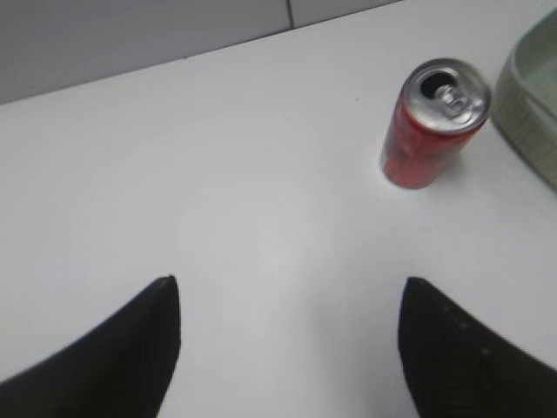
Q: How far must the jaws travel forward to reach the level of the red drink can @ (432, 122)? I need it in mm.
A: Around 167 mm.
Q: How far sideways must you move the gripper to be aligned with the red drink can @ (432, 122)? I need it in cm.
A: Right: 9.2 cm.
